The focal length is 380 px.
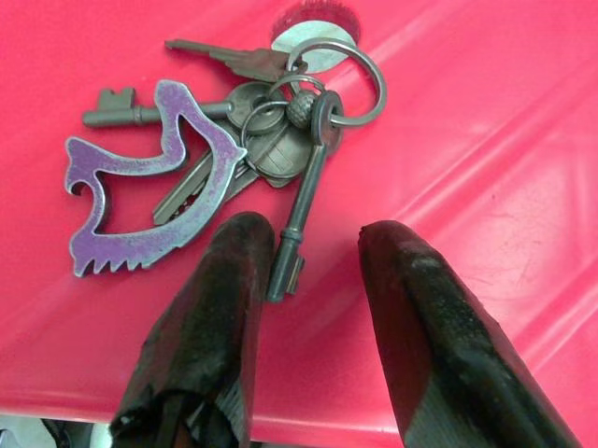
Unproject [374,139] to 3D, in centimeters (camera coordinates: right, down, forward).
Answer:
(2.5, -2.5, 12.0)

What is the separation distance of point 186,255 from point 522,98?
12.0 cm

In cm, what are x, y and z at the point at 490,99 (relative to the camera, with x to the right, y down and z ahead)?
(6.4, -3.9, 12.3)

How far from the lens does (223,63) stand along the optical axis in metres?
0.124

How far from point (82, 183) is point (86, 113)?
23mm

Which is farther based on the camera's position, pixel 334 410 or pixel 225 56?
pixel 225 56

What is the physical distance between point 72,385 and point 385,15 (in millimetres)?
153

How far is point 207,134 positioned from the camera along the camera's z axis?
114 mm

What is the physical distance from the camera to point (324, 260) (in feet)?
0.363

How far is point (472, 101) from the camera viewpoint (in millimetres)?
122

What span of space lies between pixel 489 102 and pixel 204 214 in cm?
9.8

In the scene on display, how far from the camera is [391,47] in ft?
0.415

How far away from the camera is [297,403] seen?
0.101m

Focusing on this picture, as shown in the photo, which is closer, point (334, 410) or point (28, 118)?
point (334, 410)

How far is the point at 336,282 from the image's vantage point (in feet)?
0.358

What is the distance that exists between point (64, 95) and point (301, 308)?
106 mm

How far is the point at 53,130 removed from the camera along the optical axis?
0.404 feet

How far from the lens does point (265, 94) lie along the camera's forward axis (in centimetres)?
11.6

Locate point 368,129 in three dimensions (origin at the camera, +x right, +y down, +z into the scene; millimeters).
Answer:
(23, -29, 121)

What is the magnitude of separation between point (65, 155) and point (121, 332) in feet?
0.196
